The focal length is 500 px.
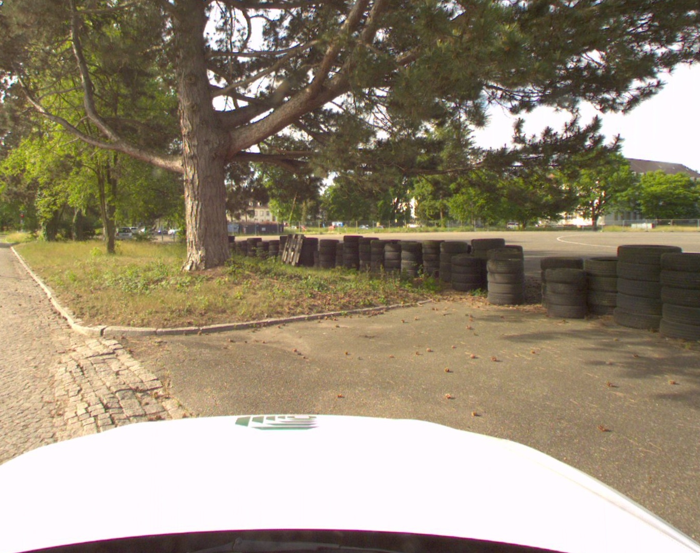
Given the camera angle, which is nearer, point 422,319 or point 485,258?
point 422,319

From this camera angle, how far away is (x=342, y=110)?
7269mm

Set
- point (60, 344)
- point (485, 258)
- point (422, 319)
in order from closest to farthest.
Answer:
point (60, 344) < point (422, 319) < point (485, 258)

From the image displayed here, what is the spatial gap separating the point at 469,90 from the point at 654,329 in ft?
14.4

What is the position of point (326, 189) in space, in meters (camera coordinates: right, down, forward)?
(-0.90, -2.87, 16.53)

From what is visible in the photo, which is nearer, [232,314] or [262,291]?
[232,314]

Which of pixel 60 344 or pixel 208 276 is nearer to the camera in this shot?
pixel 60 344

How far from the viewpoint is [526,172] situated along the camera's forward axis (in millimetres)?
11332

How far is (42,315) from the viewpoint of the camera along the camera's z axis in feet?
27.7

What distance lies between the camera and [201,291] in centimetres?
865

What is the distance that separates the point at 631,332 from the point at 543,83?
148 inches

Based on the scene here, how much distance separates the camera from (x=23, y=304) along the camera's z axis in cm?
953

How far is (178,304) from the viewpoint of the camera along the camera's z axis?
771cm

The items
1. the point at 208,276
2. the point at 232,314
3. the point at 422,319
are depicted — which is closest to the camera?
the point at 232,314

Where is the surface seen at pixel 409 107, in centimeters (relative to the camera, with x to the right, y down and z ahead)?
(54, -159, 477)

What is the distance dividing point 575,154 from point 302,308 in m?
7.09

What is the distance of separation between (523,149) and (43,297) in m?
11.7

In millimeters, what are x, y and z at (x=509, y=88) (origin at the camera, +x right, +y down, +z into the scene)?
(1735, -2096, 5788)

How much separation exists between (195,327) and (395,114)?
13.0ft

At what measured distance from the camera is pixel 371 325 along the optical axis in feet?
25.2

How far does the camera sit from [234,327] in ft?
24.0

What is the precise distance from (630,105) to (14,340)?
11164mm

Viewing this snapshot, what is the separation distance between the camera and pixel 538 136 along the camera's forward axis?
12131 millimetres
